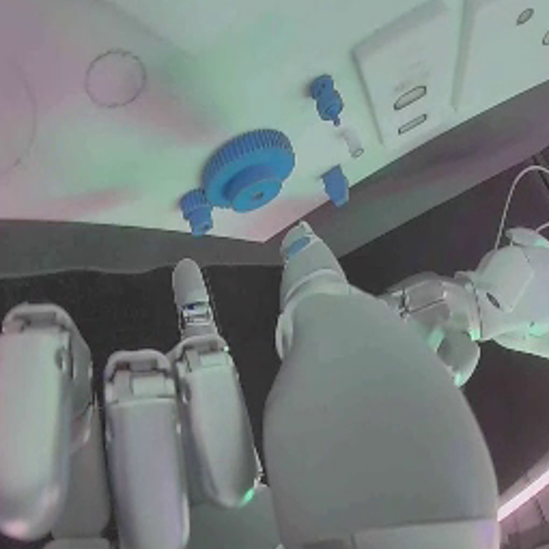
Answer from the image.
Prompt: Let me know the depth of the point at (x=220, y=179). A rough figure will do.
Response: 16 cm

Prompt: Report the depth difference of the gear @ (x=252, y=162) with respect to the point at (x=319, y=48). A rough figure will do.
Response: 4 cm

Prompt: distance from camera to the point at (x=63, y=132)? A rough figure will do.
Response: 10 cm

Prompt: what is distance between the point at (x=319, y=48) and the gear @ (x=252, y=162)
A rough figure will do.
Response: 6 cm

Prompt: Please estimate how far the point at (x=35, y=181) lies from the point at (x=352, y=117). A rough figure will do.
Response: 18 cm

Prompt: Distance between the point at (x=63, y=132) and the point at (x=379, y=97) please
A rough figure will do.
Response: 16 cm

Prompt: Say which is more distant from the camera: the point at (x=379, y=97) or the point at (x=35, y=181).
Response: The point at (x=379, y=97)

